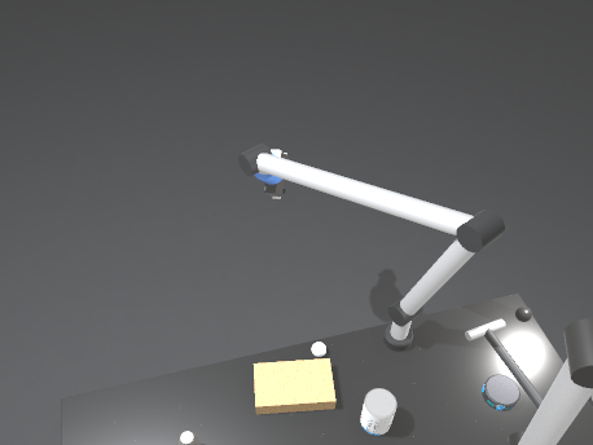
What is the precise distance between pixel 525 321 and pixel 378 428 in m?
0.54

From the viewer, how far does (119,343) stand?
7.471 feet

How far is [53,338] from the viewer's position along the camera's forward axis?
2291mm

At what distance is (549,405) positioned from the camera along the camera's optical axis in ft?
3.05

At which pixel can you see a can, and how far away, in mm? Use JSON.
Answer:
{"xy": [500, 392], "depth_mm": 1352}

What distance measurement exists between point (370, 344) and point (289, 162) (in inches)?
22.04

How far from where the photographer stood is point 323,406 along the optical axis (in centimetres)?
133.7

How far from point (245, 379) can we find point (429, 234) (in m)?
1.55

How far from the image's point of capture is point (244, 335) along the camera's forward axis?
2.31 metres

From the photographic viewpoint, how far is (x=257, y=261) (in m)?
2.58

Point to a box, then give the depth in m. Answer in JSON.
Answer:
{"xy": [294, 386], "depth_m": 1.344}

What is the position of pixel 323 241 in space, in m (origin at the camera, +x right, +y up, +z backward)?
(0.128, -0.093, -2.673)

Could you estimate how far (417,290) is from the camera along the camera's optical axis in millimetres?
1260

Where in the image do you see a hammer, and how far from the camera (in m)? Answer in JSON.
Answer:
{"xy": [505, 356], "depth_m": 1.432}

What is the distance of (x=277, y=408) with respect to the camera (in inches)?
52.03

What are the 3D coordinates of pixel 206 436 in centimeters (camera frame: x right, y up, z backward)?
(-21.9, -52.2, -130.0)
